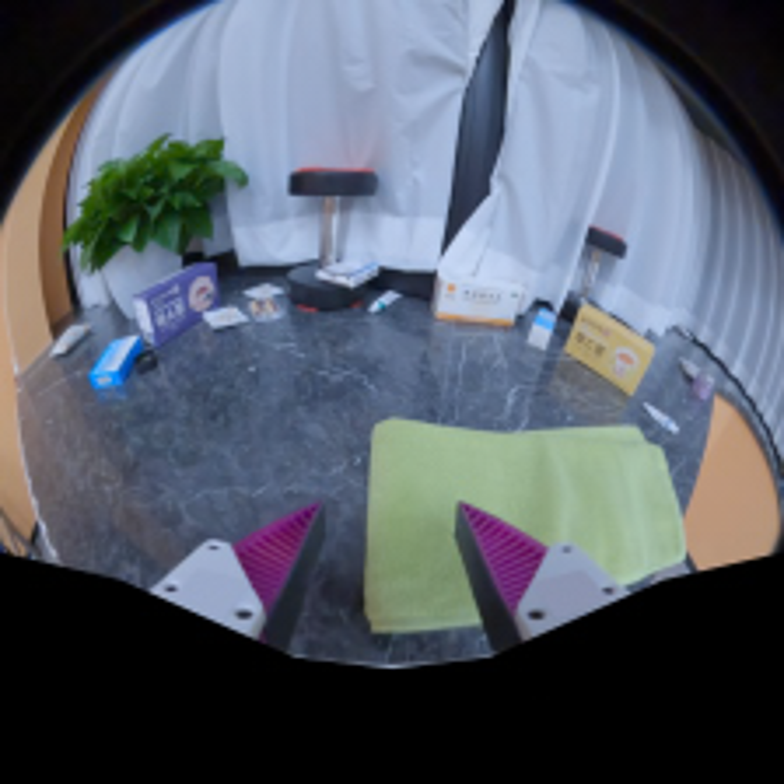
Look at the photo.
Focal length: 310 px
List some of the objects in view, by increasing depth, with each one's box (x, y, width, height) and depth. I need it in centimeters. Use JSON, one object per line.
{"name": "green towel", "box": [364, 420, 322, 214], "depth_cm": 24.7}
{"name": "purple box", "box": [133, 262, 87, 84], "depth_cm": 39.8}
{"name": "yellow box", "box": [564, 304, 90, 92], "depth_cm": 43.7}
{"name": "white packet", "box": [203, 308, 45, 21], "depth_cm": 49.2}
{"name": "small white blue box", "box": [528, 308, 28, 42], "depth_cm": 50.9}
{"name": "black stool", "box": [287, 168, 91, 144], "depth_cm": 51.6}
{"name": "black stool", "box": [560, 228, 66, 94], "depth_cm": 53.4}
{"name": "white and orange box", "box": [434, 273, 91, 53], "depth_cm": 54.3}
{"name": "white packet", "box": [245, 284, 39, 17], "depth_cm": 59.2}

